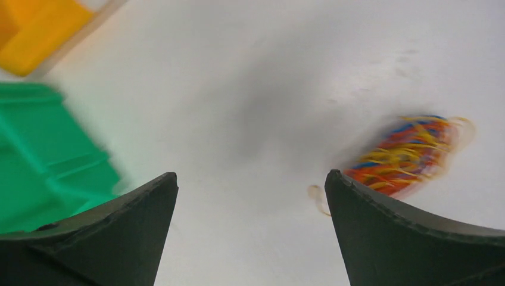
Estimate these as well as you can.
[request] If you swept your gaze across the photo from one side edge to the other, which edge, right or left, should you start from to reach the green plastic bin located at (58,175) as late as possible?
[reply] Right.
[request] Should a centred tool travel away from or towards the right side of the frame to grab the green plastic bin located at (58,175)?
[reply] Away from.
